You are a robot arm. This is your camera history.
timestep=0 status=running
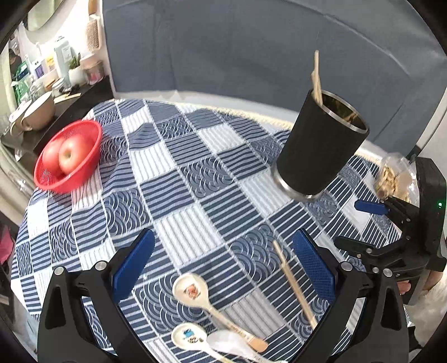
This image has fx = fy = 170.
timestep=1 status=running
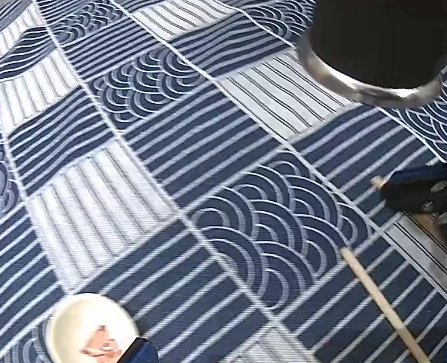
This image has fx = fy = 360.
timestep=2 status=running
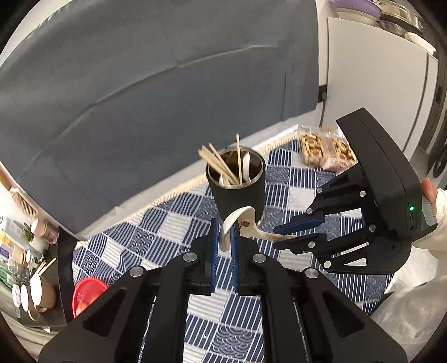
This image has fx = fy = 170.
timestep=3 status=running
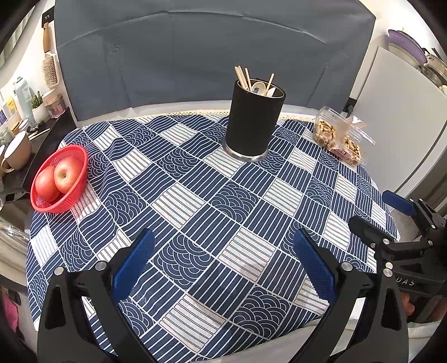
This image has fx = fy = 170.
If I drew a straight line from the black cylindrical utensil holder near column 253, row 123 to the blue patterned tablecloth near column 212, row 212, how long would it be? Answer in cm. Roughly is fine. 19 cm or so.
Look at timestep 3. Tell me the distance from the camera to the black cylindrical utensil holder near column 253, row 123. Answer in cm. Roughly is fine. Approximately 32 cm.
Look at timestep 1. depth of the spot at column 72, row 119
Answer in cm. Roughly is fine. The depth is 24 cm.
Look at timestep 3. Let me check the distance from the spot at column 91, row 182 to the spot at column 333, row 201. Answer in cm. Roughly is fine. Close to 56 cm.
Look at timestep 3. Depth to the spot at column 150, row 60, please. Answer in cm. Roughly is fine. It's about 38 cm away.
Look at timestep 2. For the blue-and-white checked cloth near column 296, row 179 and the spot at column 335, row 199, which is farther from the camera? The blue-and-white checked cloth near column 296, row 179 is further.
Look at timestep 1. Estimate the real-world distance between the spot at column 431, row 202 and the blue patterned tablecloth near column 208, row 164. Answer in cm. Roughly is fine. About 12 cm, straight-line.
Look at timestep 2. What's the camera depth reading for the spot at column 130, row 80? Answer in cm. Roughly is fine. It's roughly 30 cm from the lens.
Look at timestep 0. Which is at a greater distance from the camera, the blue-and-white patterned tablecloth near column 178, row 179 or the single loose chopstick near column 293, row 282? the blue-and-white patterned tablecloth
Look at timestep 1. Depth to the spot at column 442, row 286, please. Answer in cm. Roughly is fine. Looks like 15 cm.
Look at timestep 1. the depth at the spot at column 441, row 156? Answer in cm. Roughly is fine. Its depth is about 20 cm.
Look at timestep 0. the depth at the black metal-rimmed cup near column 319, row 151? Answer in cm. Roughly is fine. 20 cm, roughly.
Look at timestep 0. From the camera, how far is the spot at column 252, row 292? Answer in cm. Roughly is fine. The depth is 19 cm.
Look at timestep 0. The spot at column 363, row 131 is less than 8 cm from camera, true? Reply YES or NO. NO.
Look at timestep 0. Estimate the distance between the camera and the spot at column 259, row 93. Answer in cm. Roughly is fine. 42 cm or so.
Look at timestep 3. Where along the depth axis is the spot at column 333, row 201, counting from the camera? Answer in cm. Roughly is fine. The spot at column 333, row 201 sits about 35 cm away.
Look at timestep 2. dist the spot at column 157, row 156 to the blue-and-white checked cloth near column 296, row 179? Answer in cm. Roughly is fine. Around 40 cm.
